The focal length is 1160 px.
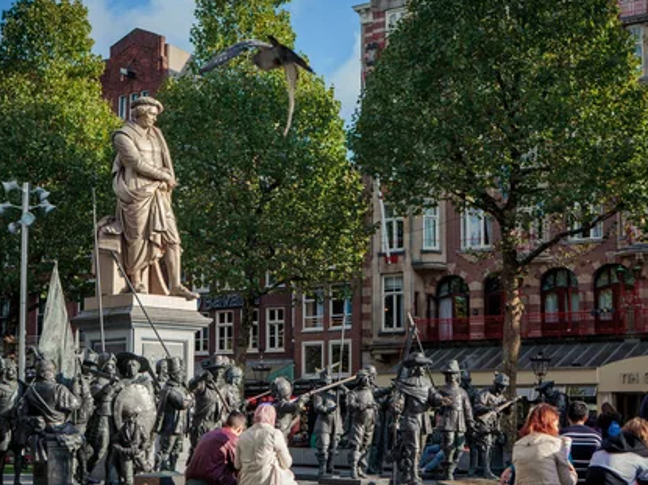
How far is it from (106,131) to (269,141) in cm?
875

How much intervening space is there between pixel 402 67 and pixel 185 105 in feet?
34.6

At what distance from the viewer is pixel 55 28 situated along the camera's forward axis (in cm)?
4413

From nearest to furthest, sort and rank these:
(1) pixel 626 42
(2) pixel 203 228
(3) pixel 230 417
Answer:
(3) pixel 230 417 < (1) pixel 626 42 < (2) pixel 203 228

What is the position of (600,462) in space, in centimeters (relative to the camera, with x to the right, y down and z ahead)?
(201, 160, 840)

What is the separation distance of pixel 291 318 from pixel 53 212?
14.8 metres

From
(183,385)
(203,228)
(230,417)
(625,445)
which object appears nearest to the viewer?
(625,445)

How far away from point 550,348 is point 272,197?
12.2 meters

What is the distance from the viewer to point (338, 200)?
39627 millimetres

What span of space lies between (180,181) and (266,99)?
13.1 feet

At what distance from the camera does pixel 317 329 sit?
167 feet

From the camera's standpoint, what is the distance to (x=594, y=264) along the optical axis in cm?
4312

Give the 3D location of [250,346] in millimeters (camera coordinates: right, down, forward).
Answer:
(-3412, 4865, 53853)

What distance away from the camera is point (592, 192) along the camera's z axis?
28.5m

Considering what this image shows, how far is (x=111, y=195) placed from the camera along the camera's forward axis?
3938 centimetres

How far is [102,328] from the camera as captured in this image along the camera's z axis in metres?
18.0

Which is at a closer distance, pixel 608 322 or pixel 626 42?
pixel 626 42

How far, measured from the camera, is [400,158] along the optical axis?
3034 cm

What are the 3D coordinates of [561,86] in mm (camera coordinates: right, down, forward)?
(5819, -3827, 28452)

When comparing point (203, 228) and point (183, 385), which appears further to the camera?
point (203, 228)

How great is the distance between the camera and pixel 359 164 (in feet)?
104

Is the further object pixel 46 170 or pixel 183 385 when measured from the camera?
pixel 46 170

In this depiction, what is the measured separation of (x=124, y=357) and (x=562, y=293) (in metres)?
29.9
